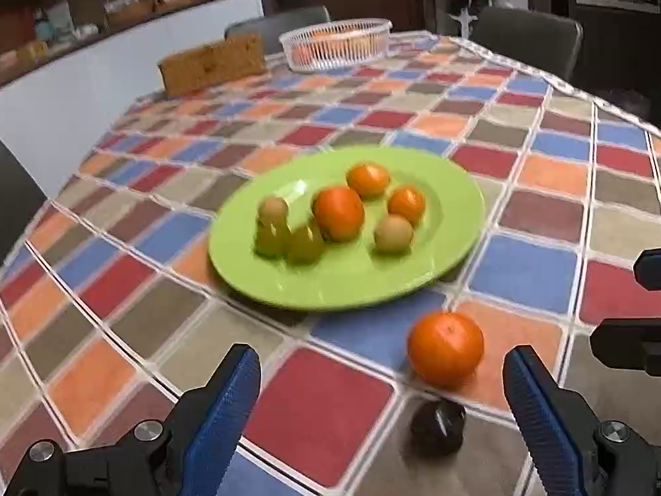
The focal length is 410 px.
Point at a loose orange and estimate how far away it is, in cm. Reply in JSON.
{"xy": [446, 347], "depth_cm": 19.1}
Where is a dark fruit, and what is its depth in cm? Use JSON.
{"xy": [437, 428], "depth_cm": 16.8}
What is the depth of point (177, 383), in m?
0.220
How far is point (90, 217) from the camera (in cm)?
41.1
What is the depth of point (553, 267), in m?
0.269
